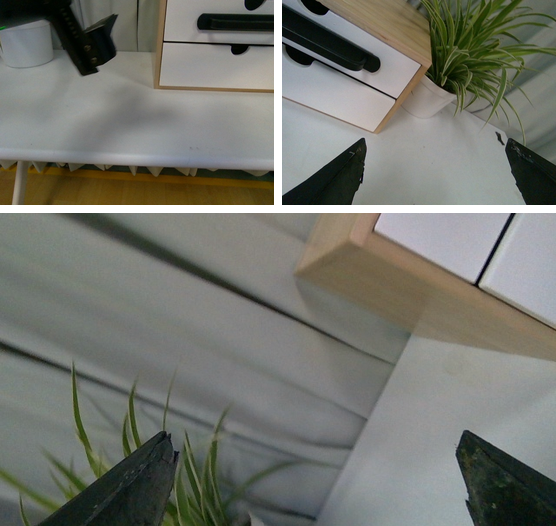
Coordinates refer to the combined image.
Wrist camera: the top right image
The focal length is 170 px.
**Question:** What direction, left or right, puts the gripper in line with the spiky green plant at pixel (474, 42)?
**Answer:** right

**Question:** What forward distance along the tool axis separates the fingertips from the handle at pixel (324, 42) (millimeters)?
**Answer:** 152 millimeters

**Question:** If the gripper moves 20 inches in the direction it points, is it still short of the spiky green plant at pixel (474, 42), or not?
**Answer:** no

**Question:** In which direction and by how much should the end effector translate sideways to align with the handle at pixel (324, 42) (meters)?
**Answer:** 0.130 meters to the left

